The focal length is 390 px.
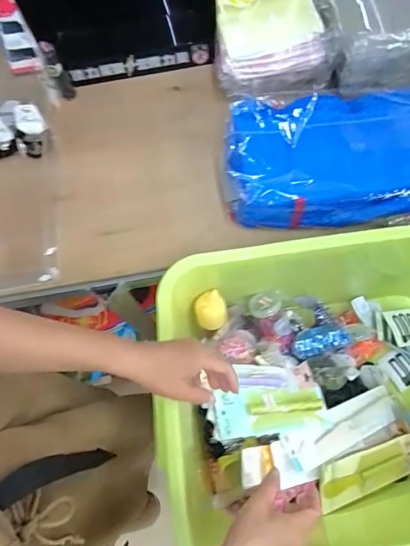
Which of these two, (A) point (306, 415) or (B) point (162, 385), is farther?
(A) point (306, 415)

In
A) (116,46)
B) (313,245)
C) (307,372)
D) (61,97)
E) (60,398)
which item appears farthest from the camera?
(116,46)

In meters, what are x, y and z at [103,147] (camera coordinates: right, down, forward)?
(-0.176, -0.219, 0.682)

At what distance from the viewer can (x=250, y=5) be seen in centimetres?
61.9

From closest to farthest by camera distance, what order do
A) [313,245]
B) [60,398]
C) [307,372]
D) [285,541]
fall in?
[285,541] < [60,398] < [313,245] < [307,372]

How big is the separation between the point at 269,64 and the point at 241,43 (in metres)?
0.057

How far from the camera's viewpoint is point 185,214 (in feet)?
2.069

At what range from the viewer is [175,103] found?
0.694 meters

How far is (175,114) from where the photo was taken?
0.688 metres

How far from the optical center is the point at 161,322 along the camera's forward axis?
1.882 feet

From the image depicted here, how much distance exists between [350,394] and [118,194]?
52.5cm

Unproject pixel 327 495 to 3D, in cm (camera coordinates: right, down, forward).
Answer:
(18.3, 32.9, 58.6)

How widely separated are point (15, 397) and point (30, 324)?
0.097m

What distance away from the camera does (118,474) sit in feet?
1.960

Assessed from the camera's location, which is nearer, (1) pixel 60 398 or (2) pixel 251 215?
(1) pixel 60 398

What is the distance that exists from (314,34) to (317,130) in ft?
0.568

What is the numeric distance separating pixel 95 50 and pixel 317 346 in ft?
2.813

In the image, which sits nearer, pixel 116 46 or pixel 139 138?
pixel 139 138

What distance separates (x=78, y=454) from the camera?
470mm

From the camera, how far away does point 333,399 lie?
657mm

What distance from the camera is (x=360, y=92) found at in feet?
1.957

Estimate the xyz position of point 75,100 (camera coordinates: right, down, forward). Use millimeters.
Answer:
(-237, -319, 721)

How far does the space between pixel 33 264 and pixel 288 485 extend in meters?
0.486
